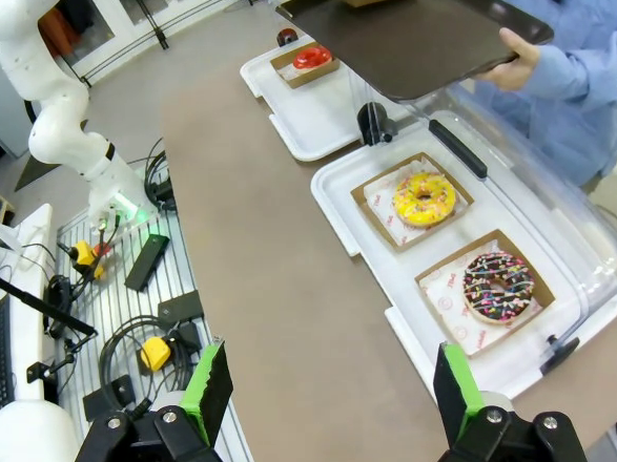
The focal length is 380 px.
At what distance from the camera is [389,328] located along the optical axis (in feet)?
1.595

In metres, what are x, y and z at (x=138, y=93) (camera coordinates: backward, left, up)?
(-3.052, 1.530, 1.246)

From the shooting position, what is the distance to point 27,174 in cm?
309.2

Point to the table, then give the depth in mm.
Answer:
(271, 250), 610 mm

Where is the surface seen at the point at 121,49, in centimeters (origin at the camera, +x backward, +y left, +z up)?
(-364.9, 213.1, 208.8)

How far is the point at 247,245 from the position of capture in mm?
631

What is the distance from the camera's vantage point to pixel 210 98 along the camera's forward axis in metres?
0.937

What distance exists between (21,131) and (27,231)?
359.0 centimetres

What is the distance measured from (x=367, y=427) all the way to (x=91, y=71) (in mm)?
4625

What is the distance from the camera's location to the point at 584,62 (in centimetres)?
39.4

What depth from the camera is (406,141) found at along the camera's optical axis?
25.11 inches

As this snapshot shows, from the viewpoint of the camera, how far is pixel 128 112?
9.488ft

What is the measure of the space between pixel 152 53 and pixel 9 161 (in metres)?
2.221

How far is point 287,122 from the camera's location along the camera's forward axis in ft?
2.529

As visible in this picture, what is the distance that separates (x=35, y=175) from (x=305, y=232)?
3.615m

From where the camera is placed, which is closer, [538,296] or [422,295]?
[538,296]

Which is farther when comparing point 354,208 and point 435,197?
point 354,208

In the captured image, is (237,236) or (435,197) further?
(237,236)
